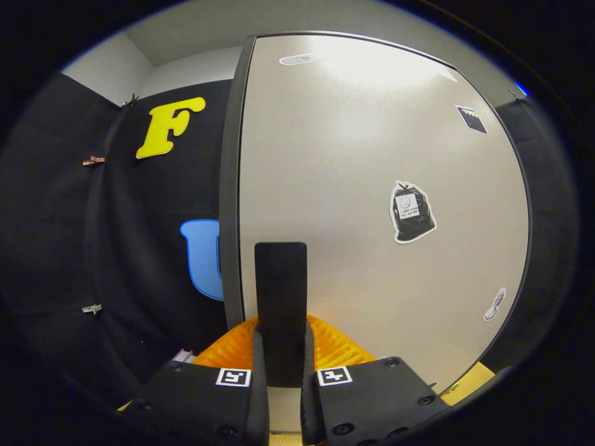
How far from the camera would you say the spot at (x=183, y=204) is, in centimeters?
Around 55.8 cm.
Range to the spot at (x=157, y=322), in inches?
I'd say 20.0 in.
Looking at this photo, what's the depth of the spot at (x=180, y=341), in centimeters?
It's roughly 50.2 cm from the lens.
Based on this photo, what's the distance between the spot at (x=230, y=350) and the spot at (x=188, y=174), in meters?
About 0.625 m apart.
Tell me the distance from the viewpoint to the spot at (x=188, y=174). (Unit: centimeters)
Its depth is about 56.4 cm.
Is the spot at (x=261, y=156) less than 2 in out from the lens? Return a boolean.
False
